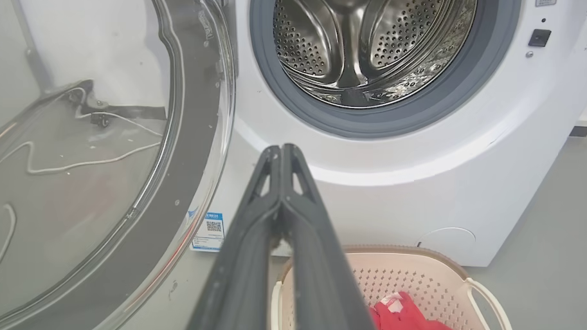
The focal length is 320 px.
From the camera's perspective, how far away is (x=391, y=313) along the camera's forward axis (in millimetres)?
543

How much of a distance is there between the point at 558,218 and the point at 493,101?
1.937 ft

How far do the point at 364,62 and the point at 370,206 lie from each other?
1.411 ft

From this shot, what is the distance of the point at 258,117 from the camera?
49.0 cm

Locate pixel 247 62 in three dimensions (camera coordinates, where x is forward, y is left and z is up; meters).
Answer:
(0.437, 0.066, 0.146)

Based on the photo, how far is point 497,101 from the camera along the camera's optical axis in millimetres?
457

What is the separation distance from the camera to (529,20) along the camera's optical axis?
387 mm

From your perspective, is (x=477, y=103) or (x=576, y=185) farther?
(x=576, y=185)

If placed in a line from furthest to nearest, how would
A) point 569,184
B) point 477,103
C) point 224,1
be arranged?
point 569,184
point 477,103
point 224,1

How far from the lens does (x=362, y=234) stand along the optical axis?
61.3cm

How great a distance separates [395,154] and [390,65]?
0.373m

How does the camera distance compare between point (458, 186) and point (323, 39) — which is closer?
point (458, 186)

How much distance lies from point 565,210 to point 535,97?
608 millimetres

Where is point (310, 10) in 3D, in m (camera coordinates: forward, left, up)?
(0.741, -0.042, 0.377)

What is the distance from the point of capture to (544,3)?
372 millimetres

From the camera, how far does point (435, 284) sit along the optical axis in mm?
551

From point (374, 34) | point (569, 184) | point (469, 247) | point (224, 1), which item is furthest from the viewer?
point (569, 184)

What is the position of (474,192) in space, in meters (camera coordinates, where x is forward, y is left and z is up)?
(0.541, -0.306, -0.046)

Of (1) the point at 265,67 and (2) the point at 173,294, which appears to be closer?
(1) the point at 265,67

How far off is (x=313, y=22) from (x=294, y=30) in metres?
0.051

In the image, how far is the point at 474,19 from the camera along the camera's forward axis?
41.1 cm

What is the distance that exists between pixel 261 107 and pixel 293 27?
1.273 feet

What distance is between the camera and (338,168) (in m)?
0.538
